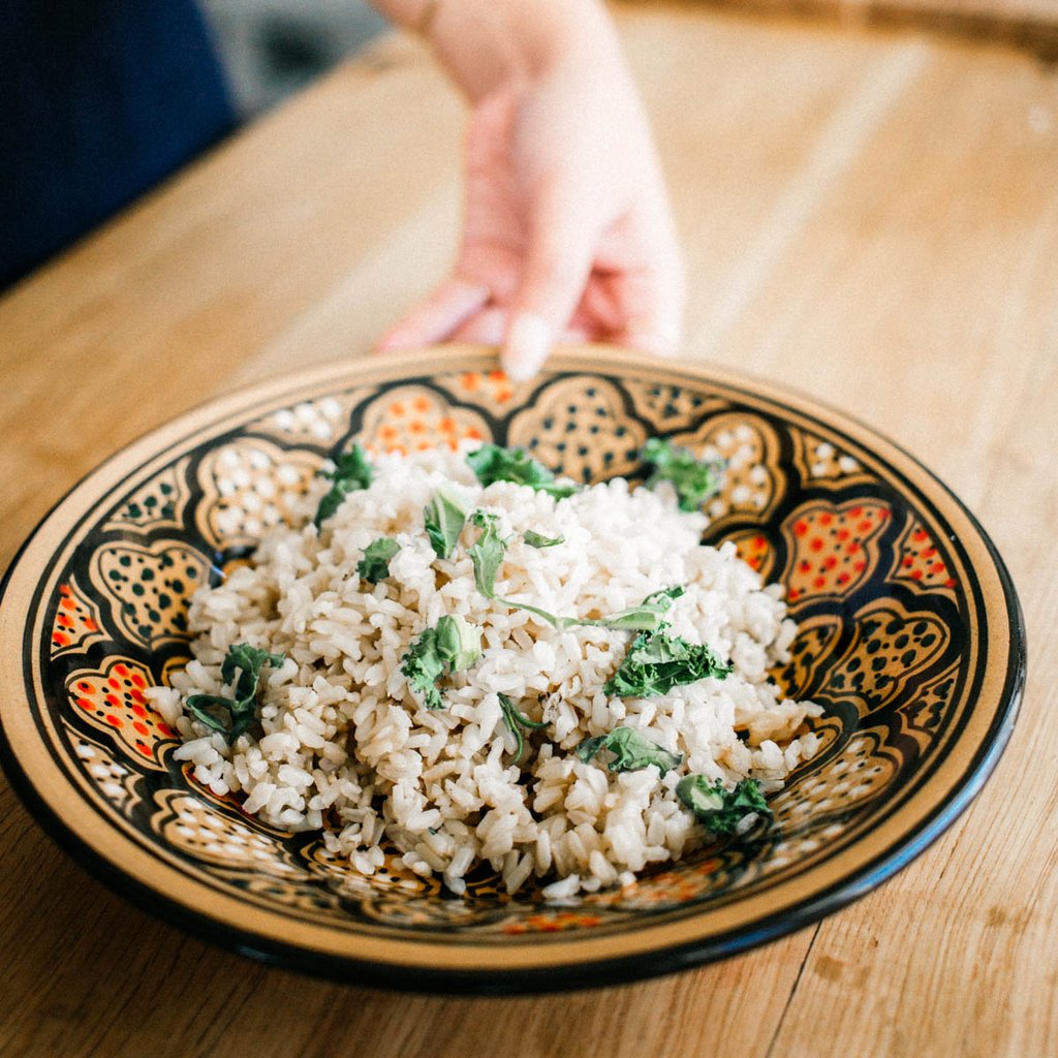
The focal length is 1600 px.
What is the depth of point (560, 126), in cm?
57.9
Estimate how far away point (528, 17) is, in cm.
60.4
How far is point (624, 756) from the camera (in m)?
0.400
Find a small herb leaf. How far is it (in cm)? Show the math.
Position in the image: (662, 666)
Opposite edges: (603, 685), (729, 664)
Size in pixels = sqrt((729 - 603)^2 + (685 - 664)^2) = 128 px
True size: about 3.3 cm
Distance from the camera = focal length * true size / size in pixels = 1600 * 3.3 / 128 = 41.2 cm
